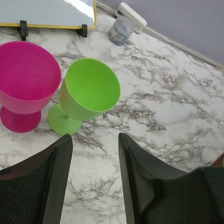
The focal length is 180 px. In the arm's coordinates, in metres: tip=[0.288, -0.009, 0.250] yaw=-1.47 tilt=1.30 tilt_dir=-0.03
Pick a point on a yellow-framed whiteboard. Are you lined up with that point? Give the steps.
Yellow-framed whiteboard: pixel (23, 9)
Going straight down, the gripper lands at: (47, 167)
Gap right in the picture ≈ -0.093 m
Gap up in the picture ≈ 0.315 m
Picture right, in the arm's axes = (cos(yaw), sin(yaw)) = (cos(-1.47), sin(-1.47)) = (0.101, -0.995)
Picture up, in the arm's axes = (-sin(yaw), cos(yaw)) = (0.995, 0.101)
Move = gap right × picture right + gap up × picture up = -0.093 × (0.101, -0.995) + 0.315 × (0.995, 0.101) = (0.304, 0.124) m
New position = tip + move = (0.288, -0.009) + (0.304, 0.124) = (0.592, 0.115) m
Distance to move = √(0.304² + 0.124²) = 0.328 m
Lined up (within 0.02 m)? 0.328 ≥ 0.02, so no
